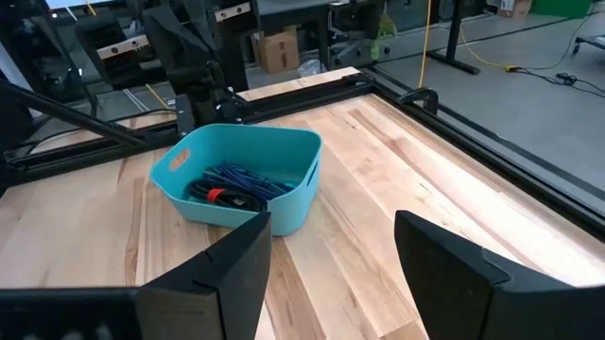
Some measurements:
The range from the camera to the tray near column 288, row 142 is 441 mm.
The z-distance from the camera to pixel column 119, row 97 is 2946 mm.
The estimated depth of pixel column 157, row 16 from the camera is 298 mm.
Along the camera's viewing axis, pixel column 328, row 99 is 672 mm out.
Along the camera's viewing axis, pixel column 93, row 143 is 581 mm out.
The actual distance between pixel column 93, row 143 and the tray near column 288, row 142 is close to 409 mm.
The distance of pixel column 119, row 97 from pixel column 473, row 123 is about 3114 mm.
